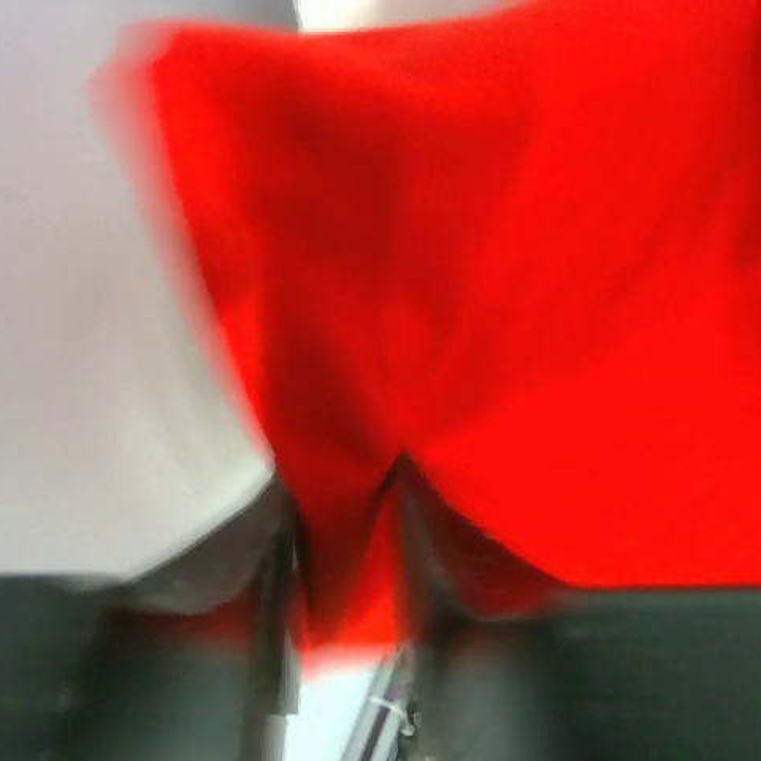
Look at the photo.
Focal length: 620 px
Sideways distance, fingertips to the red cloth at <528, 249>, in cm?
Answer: right 5.4cm
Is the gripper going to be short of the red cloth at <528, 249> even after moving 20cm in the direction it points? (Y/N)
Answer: N
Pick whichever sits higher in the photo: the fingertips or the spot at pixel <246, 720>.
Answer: the fingertips
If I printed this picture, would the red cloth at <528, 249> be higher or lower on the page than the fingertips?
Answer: higher
